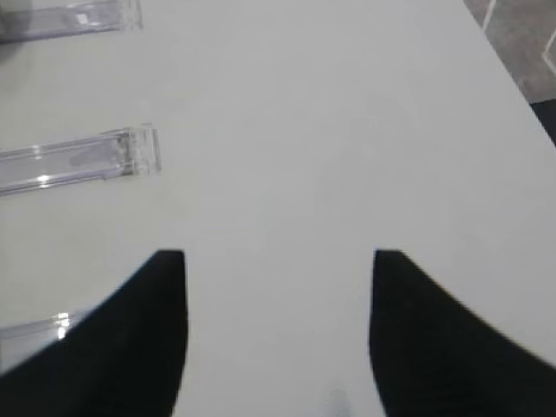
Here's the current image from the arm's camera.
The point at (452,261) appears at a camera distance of 359 mm.
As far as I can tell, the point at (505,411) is 65 mm from the camera.
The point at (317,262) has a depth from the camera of 357 mm.
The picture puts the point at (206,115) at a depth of 421 mm.
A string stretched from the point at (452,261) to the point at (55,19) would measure 365 mm.
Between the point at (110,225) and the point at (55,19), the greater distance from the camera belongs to the point at (55,19).
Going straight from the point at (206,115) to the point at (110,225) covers 107 mm.
